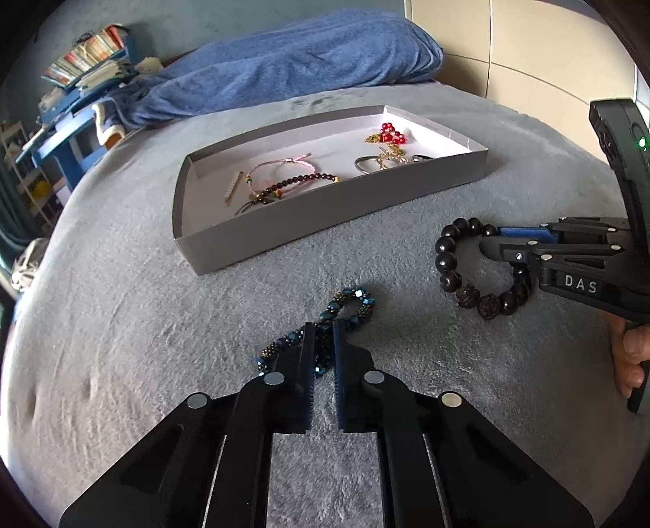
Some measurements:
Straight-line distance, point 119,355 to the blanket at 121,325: 2.6 centimetres.
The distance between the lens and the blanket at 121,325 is 13.7 centimetres.
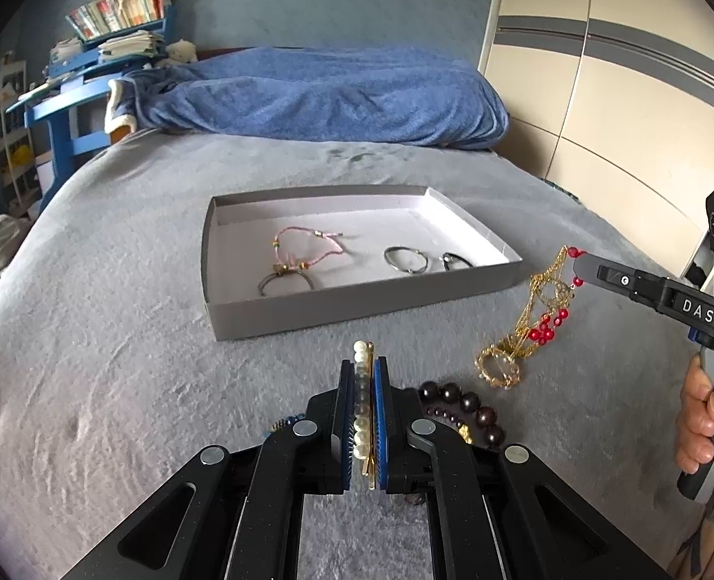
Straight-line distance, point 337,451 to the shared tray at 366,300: 15.4 centimetres.
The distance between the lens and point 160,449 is 12.8 centimetres.
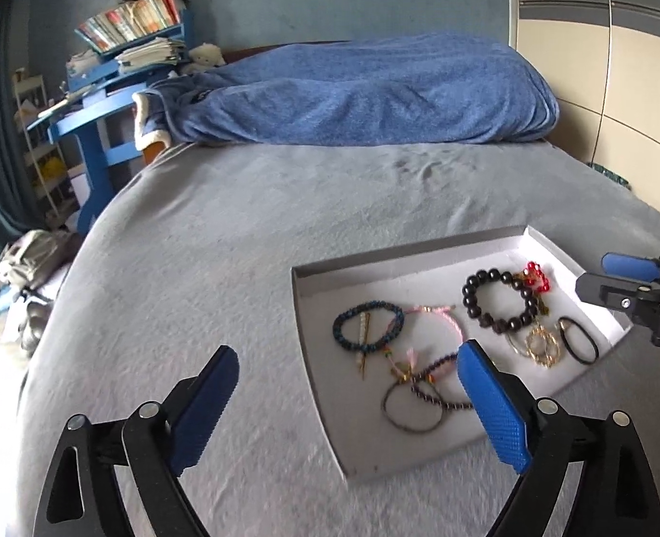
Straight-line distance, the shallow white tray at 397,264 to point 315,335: 11.0 centimetres.
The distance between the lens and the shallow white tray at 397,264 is 29.2 centimetres.
